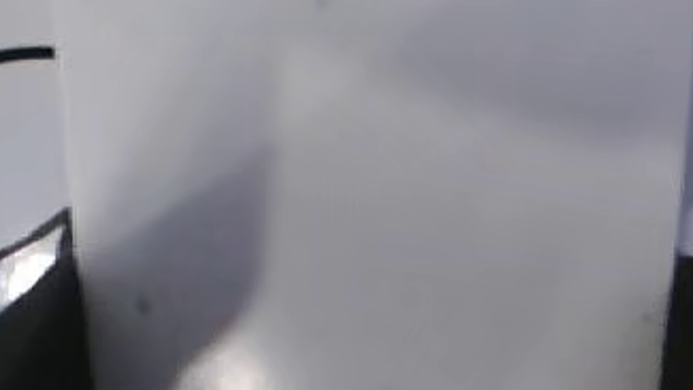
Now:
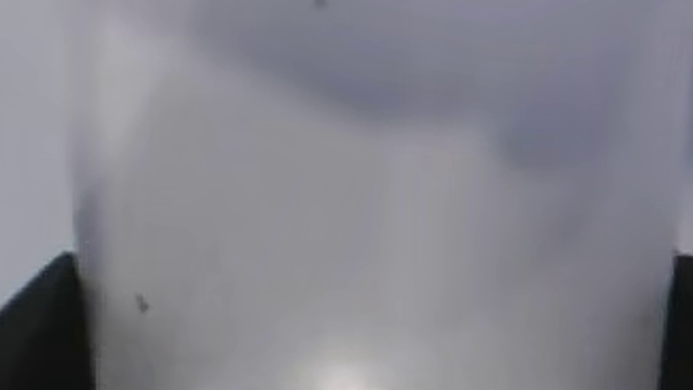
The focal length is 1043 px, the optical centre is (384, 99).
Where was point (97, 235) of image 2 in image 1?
moved
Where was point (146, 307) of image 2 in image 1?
moved
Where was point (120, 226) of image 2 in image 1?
moved
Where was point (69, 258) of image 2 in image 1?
on the gripper
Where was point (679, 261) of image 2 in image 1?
on the gripper
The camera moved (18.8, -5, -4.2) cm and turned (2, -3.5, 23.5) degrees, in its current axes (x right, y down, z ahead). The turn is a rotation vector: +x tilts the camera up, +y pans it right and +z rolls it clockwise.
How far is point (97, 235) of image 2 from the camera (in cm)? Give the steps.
Same point in image 1: it moved, so can't triangulate
Estimated depth ≈ 10.6 cm
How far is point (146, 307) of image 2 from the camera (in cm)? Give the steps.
Same point in image 1: it moved, so can't triangulate
Estimated depth ≈ 10.7 cm
